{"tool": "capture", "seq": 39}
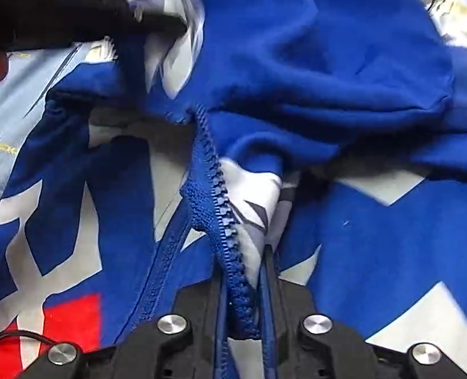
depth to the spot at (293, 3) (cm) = 17.0
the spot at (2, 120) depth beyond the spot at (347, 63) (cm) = 14.0
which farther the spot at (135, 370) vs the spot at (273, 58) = spot at (273, 58)
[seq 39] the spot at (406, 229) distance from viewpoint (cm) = 15.7
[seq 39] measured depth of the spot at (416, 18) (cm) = 16.9
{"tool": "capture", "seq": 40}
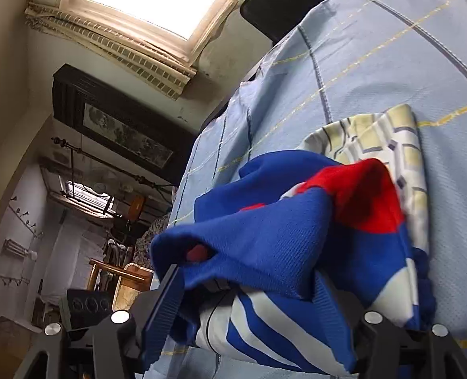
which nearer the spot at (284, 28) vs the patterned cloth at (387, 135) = patterned cloth at (387, 135)
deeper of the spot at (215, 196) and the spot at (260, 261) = spot at (215, 196)
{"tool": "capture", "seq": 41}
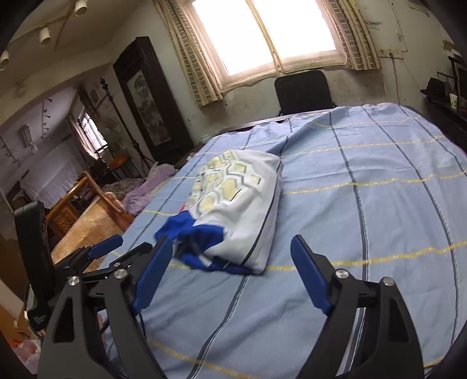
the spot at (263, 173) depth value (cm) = 28.7
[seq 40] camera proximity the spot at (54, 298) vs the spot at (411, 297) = spot at (411, 297)
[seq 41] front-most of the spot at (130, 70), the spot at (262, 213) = spot at (262, 213)
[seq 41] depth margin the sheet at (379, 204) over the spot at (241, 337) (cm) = 5.8
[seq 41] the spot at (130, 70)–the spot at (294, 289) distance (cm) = 226.2
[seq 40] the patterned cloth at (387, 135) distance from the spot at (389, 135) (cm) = 0.2
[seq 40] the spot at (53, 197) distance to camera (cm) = 394.9
